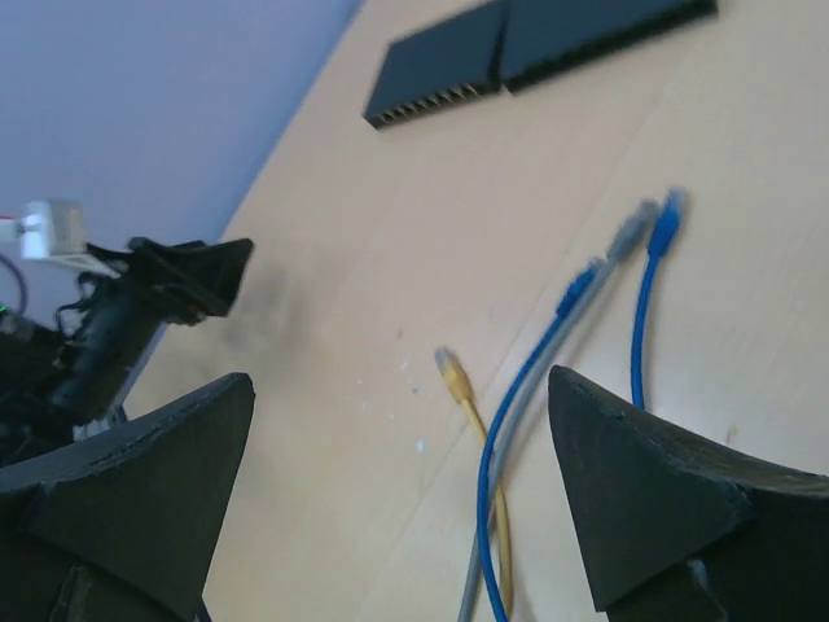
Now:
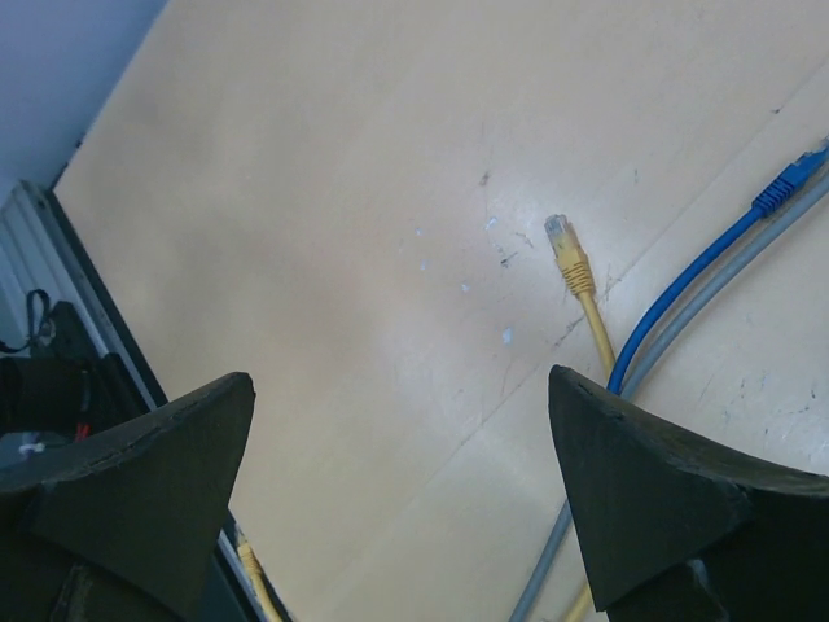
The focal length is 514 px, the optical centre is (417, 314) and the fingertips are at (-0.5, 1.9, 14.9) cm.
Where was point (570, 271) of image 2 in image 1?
[453, 385]
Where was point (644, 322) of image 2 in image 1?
[500, 410]
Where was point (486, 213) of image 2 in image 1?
[402, 358]
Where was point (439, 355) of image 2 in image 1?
[376, 472]
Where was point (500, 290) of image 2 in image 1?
[414, 413]
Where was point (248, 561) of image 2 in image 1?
out of view
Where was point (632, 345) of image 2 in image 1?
[494, 430]
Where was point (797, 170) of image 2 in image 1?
[575, 286]
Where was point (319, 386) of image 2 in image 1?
[294, 516]
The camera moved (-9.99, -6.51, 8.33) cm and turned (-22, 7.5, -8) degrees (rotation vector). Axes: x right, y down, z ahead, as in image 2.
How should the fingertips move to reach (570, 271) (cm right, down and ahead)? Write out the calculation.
Same point in image 1: (453, 385)
Lens distortion: small
Corrected for the turn = (453, 385) rotated by (22, -7.5, 8) degrees = (389, 185)
Shift in x = 389 - 570 = -181 px
Pixels from centre = 389 - 417 = -28 px
Depth = (focal length · move right - pixels from centre · move ahead) / shift = (514 · (-9.99) - (-28) · 8.33) / (-181) = (-5134.86 - (-233.24)) / (-181) = -4901.62 / (-181) = 27.1 cm
Right of the camera = (x - centre x) · depth / focal length = (570 - 417) · 27.1 / 514 = 8.1 cm
Down from the camera = (y - centre y) · depth / focal length = (271 - 314) · 27.1 / 514 = -2.3 cm
Offset = (right, down, depth) - fingertips = (8.1, -2.3, 27.1) - (-0.5, 1.9, 14.9) = (8.6, -4.2, 12.2) cm
Is that point where the fingertips would close? no
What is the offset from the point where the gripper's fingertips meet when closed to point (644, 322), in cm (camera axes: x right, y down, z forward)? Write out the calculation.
Same point in image 1: (500, 410)
Lens distortion: small
Corrected for the turn = (500, 410) rotated by (22, -7.5, 8) degrees = (431, 216)
Shift in x = 431 - 644 = -213 px
Pixels from centre = 431 - 417 = 14 px
Depth = (focal length · move right - pixels from centre · move ahead) / shift = (514 · (-9.99) - 14 · 8.33) / (-213) = (-5134.86 - 116.62) / (-213) = -5251.48 / (-213) = 24.7 cm
Right of the camera ≈ 11.0 cm
Down from the camera ≈ 0.3 cm
Offset = (right, down, depth) - fingertips = (11.0, 0.3, 24.7) - (-0.5, 1.9, 14.9) = (11.5, -1.6, 9.8) cm
Is that point where the fingertips would close? no
